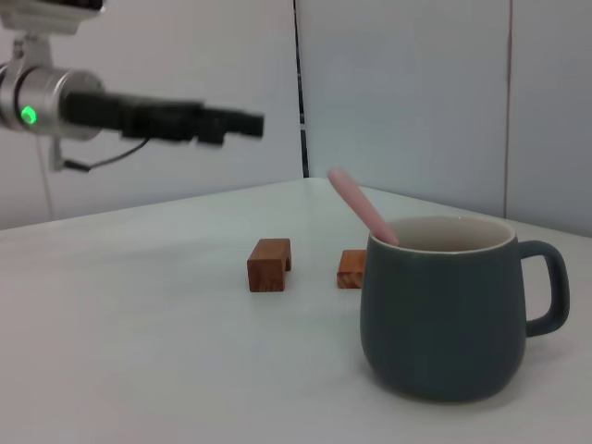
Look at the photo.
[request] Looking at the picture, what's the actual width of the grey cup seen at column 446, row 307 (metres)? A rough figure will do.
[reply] 0.12 metres
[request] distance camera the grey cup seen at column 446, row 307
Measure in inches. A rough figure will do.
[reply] 11 inches
